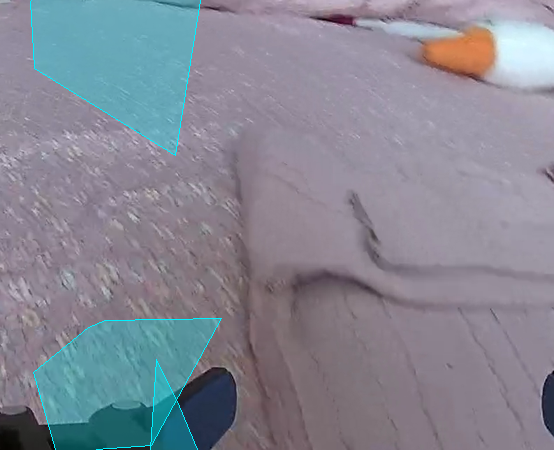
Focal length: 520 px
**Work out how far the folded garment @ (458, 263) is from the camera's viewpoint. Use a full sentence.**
The photo places the folded garment @ (458, 263) at a depth of 34.2 cm.

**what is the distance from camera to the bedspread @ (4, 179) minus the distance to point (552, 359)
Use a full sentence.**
The additional distance from the camera to the bedspread @ (4, 179), beyond point (552, 359), is 8.3 cm.

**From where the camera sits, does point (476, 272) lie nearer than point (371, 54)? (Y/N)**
Y

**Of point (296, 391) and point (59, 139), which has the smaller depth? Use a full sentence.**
Of point (296, 391) and point (59, 139), the shallower in depth is point (296, 391).

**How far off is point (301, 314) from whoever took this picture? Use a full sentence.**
Seen from the camera, point (301, 314) lies at a depth of 28.3 cm.

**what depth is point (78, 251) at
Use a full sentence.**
From the viewpoint of this photo, point (78, 251) is 30.2 cm away.

